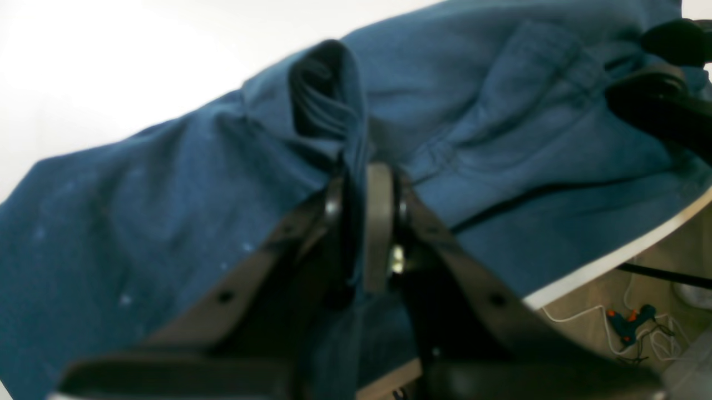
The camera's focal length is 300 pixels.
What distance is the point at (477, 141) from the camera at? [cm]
Somewhere near 15.0 cm.
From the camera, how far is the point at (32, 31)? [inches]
Approximately 5.0 in.
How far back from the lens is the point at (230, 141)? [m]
I'd say 0.132 m.
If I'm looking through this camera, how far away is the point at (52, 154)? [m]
I'd say 0.131 m.
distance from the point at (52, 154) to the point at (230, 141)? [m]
About 0.079 m apart.
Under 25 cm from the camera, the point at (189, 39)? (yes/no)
Yes.
